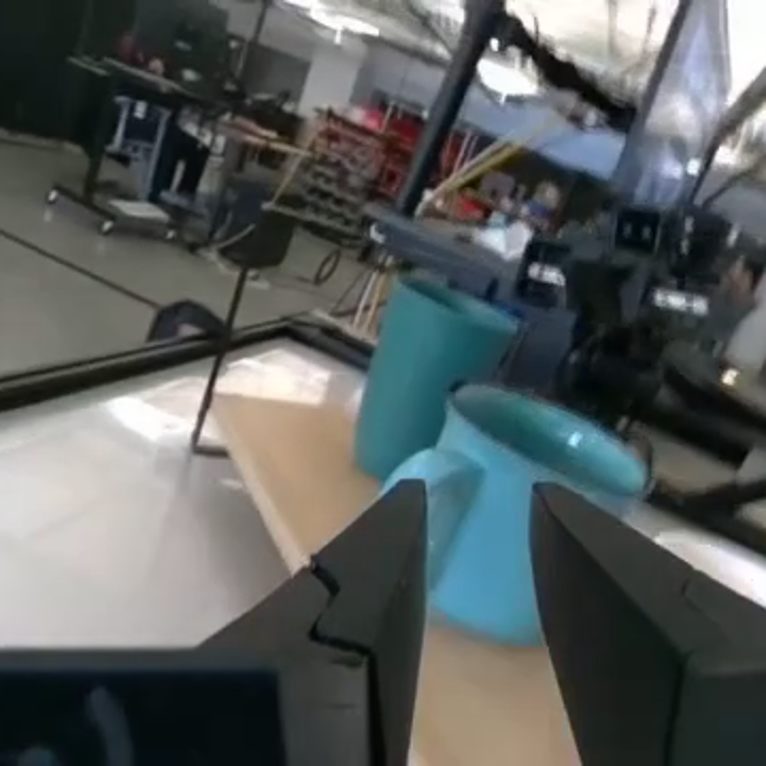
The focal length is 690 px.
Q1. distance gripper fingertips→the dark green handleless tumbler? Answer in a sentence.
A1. It measures 289 mm.

